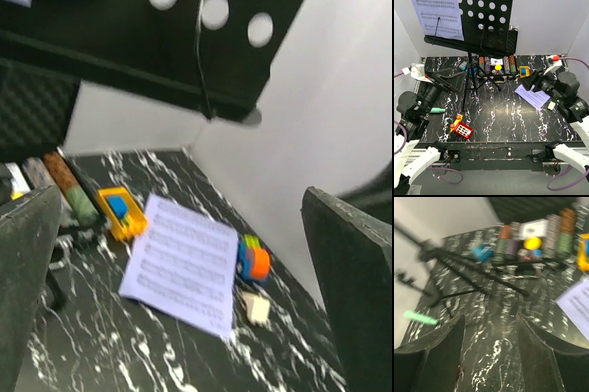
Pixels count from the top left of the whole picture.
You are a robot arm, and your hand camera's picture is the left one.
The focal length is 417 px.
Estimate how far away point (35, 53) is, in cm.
25.8
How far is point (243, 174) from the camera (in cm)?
105.1
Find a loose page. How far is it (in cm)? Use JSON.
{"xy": [178, 265], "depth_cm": 79.0}
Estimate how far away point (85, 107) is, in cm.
86.8
